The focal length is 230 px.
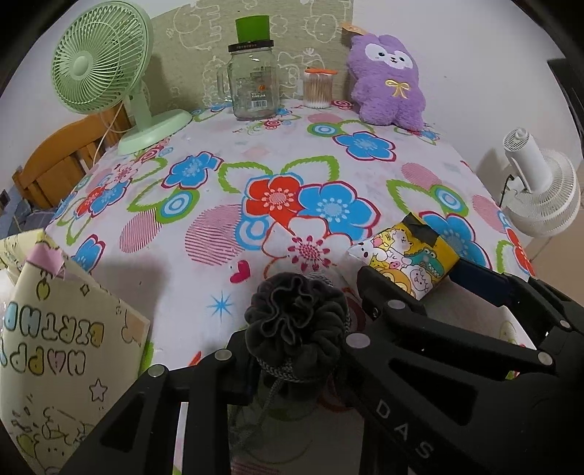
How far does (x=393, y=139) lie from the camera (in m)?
0.28

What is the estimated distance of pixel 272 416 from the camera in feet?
0.32

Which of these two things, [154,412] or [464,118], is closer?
[154,412]

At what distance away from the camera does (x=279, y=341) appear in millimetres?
71

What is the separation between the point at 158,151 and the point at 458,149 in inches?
27.72

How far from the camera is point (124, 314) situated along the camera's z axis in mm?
98

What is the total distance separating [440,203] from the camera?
19.0 cm

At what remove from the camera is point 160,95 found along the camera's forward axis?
365 millimetres

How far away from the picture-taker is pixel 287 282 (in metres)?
0.08

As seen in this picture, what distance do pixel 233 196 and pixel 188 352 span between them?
0.14 meters

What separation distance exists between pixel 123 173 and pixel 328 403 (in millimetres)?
382

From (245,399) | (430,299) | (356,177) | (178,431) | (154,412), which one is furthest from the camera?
(356,177)

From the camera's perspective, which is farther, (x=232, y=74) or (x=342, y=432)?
(x=232, y=74)

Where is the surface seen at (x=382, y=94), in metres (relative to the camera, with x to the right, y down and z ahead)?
(0.140, -0.255, 0.269)

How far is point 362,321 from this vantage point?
0.13m

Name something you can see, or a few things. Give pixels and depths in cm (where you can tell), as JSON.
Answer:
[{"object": "pack", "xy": [408, 255], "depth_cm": 12.7}, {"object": "grey drawstring pouch", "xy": [292, 314], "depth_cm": 7.4}, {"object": "green desk fan", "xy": [98, 73]}, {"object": "glass jar", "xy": [252, 87]}, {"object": "cotton-swab jar", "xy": [317, 87], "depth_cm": 31.8}]

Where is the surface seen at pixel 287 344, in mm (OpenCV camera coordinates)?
(-2, 29, 70)

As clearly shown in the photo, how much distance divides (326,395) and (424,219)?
0.16m
